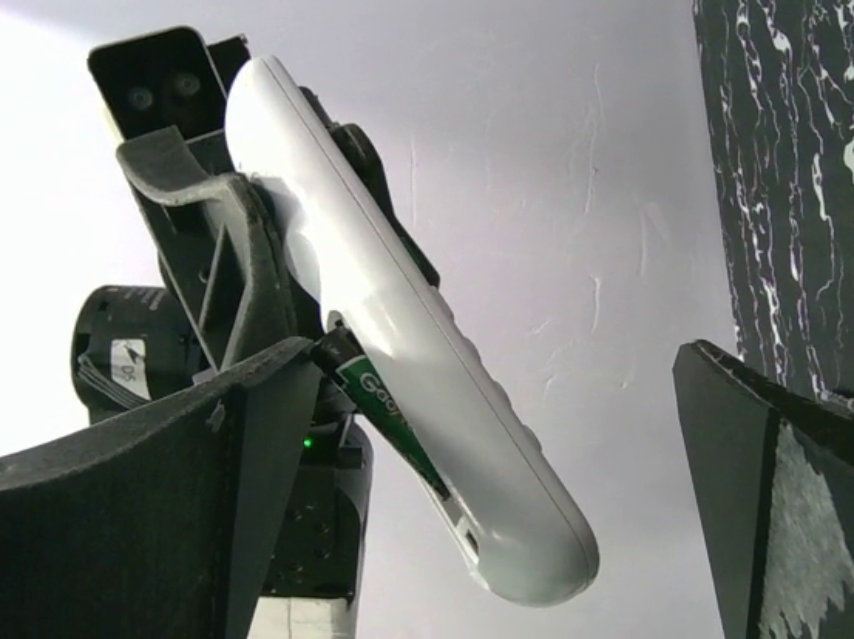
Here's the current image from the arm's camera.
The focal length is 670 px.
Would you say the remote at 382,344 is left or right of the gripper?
left
